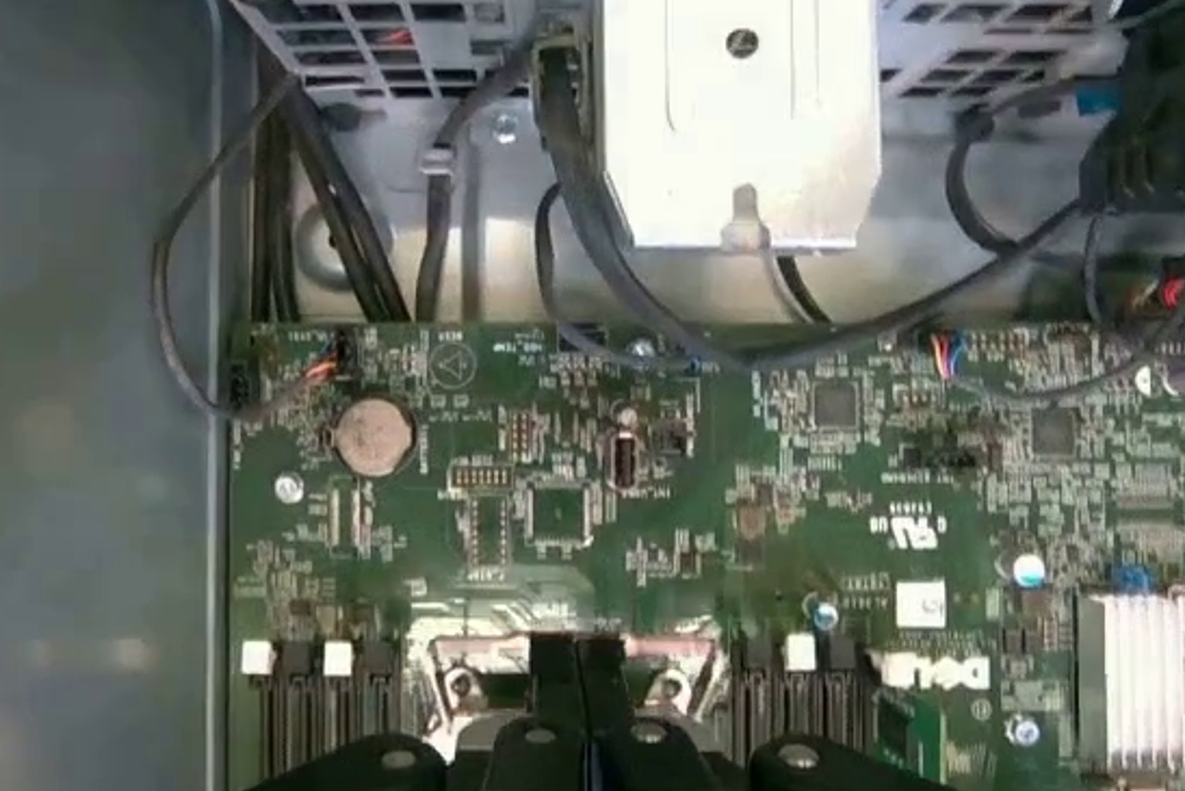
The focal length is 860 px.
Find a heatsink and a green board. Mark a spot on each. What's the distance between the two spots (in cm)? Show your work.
Heatsink: at (1147, 646), depth ≈ 21.7 cm
Green board: at (547, 488), depth ≈ 23.0 cm
Offset across the image ≈ 15.8 cm
Depth offset = 23.0 − 21.7 = 1.3 cm
Distance = √(offset across the image² + depth offset²) = √(15.8² + 1.3²) = 15.9 cm
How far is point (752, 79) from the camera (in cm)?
15.0
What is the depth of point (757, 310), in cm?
24.4
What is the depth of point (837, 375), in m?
0.230
